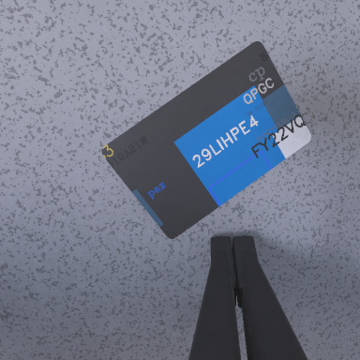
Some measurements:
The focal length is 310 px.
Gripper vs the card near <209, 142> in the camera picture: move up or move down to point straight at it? Up
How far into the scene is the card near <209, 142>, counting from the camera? 14.1 cm
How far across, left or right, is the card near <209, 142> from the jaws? Left: 1.1 cm
